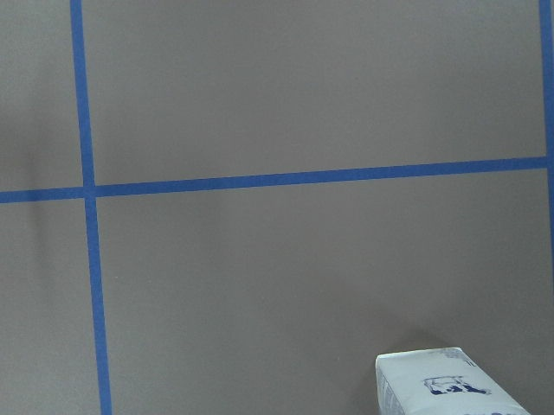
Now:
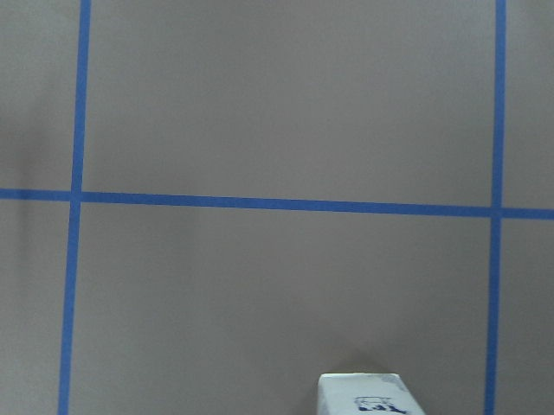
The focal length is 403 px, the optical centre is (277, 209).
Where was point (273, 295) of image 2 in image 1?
[316, 276]
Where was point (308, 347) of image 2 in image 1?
[359, 329]
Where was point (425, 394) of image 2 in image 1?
[490, 365]
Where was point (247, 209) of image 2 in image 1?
[277, 186]
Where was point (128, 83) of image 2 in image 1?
[131, 60]
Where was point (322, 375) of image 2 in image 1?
[378, 356]
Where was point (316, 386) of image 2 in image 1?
[373, 369]
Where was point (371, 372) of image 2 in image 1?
[430, 347]
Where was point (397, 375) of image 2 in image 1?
[460, 348]
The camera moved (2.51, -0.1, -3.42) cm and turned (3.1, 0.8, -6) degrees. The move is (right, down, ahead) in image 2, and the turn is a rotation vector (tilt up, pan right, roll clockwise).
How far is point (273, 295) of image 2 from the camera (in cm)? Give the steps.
Match in image 1: (316, 276)
Lens distortion: small
With the camera's turn undone = (316, 276) rotated by (-3.1, -0.8, 6) degrees = (302, 302)
Parallax in x = 302 - 273 = 29 px
Pixels from centre = 302 - 277 = 25 px
Depth = (focal length · move right - pixels from centre · move ahead) / parallax = (403 · 2.51 - 25 · (-3.42)) / 29 = (1011.53 - (-85.5)) / 29 = 1097.03 / 29 = 37.8 cm
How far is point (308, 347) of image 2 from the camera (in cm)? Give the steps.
Match in image 1: (359, 329)
Lens distortion: small
With the camera's turn undone = (359, 329) rotated by (-3.1, -0.8, 6) degrees = (340, 361)
Parallax in x = 340 - 308 = 32 px
Pixels from centre = 340 - 277 = 63 px
Depth = (focal length · move right - pixels from centre · move ahead) / parallax = (403 · 2.51 - 63 · (-3.42)) / 32 = (1011.53 - (-215.46)) / 32 = 1226.99 / 32 = 38.3 cm
